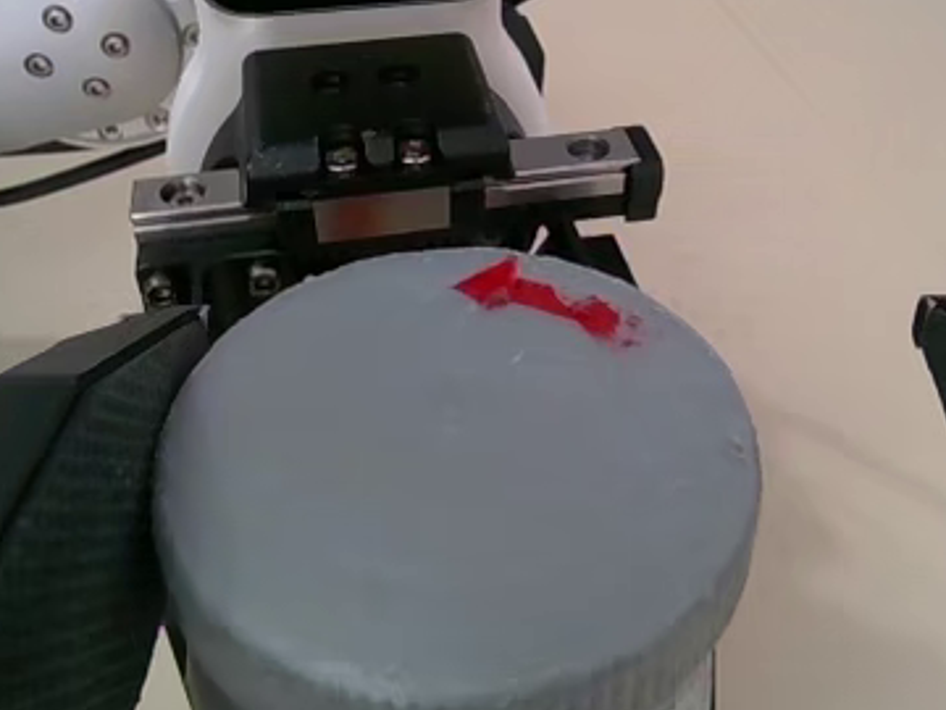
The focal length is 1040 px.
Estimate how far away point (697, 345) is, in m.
0.086
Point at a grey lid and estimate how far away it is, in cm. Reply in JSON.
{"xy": [458, 521], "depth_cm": 7.3}
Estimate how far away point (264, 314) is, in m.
0.090
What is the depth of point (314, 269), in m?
0.140
